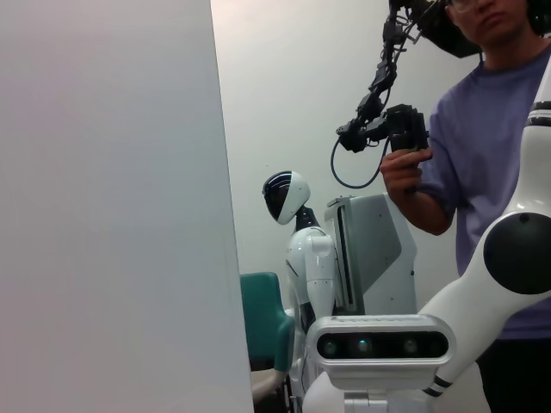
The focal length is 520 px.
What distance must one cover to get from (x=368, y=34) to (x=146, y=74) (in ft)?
6.91

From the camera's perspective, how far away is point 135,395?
0.69 meters

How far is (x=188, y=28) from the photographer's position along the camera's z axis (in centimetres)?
74.8

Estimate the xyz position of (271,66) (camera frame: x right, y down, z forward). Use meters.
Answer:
(0.009, -0.701, 2.586)

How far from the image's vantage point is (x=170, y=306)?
707 mm

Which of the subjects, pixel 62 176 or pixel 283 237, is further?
pixel 283 237

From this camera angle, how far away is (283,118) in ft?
8.41

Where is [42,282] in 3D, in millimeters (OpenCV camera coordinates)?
(-299, 98, 698)

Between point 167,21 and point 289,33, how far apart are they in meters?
1.97

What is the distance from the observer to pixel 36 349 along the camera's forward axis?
2.255 ft

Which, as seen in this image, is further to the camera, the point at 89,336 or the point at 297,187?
the point at 297,187

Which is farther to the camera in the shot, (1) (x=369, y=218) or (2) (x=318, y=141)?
(2) (x=318, y=141)

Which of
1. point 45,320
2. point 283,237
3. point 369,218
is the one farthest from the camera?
point 283,237

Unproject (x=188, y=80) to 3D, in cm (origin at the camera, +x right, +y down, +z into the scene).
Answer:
(-11.4, -18.1, 74.1)

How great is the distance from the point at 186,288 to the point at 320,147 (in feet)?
6.32

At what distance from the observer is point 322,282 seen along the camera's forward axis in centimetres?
179.5

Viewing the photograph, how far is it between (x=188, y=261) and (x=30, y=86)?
323 millimetres

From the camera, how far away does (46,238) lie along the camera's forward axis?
704 millimetres

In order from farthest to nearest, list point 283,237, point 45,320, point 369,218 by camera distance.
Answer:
point 283,237, point 369,218, point 45,320

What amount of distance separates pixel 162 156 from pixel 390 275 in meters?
1.45

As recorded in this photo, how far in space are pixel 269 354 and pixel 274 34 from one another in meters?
1.64

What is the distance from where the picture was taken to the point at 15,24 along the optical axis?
0.73 m

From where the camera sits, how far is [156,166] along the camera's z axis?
0.72m
